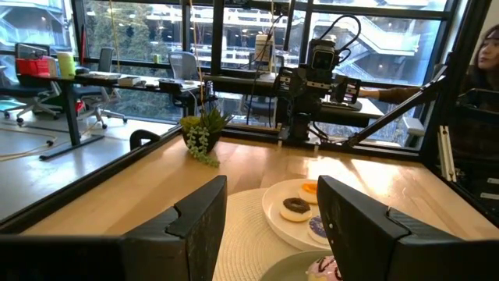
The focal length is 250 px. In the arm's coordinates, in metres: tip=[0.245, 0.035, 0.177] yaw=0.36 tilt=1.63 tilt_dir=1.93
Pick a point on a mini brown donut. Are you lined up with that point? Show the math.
Mini brown donut: at (297, 205)
Going straight down, the gripper lands: below the picture
Error right in the picture ≈ 0.078 m
Error up in the picture ≈ 0.264 m
Picture right, in the arm's axes = (cos(yaw), sin(yaw)) = (cos(0.36), sin(0.36)) = (0.936, 0.352)
Picture up, in the arm's axes = (-sin(yaw), cos(yaw)) = (-0.352, 0.936)
Move = error right × picture right + error up × picture up = 0.078 × (0.936, 0.352) + 0.264 × (-0.352, 0.936) = (-0.020, 0.275) m
Goal = tip + move = (0.245, 0.035) + (-0.020, 0.275) = (0.225, 0.310) m
Length of the move = √((-0.020)² + 0.275²) = 0.276 m
Lined up (within 0.02 m)? 0.276 ≥ 0.02, so no
